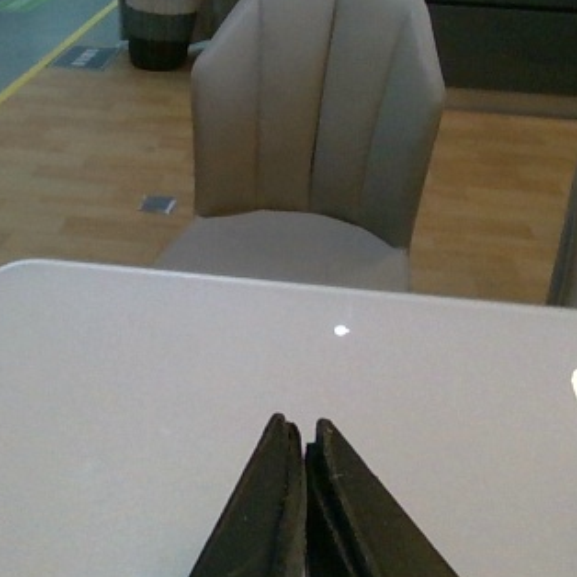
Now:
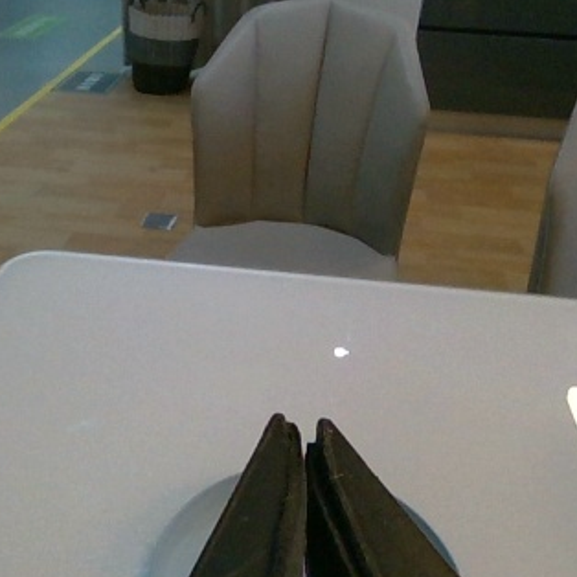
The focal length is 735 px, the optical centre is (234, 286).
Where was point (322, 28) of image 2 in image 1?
[330, 6]
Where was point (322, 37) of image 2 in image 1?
[330, 16]
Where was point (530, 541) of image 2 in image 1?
out of view
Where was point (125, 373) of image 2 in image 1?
[120, 404]
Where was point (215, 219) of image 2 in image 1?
[217, 209]
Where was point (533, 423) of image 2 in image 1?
[576, 462]
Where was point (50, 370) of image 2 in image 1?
[36, 400]
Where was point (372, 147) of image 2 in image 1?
[382, 134]
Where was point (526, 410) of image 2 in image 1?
[567, 447]
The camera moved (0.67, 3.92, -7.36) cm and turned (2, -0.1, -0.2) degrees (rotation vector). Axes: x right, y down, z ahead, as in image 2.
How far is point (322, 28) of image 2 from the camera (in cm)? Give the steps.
Same point in image 1: (330, 6)
Lens distortion: small
Corrected for the turn = (330, 6) rotated by (-2, 0.1, 0.2) degrees = (331, 35)
Shift in x = 331 - 322 = 9 px, too small to triangulate
Depth by eye: about 133.8 cm
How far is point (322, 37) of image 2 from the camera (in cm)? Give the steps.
Same point in image 1: (330, 16)
Lens distortion: small
Corrected for the turn = (330, 16) rotated by (-2, 0.1, 0.2) degrees = (331, 45)
Shift in x = 331 - 322 = 9 px, too small to triangulate
Depth by eye: about 134.6 cm
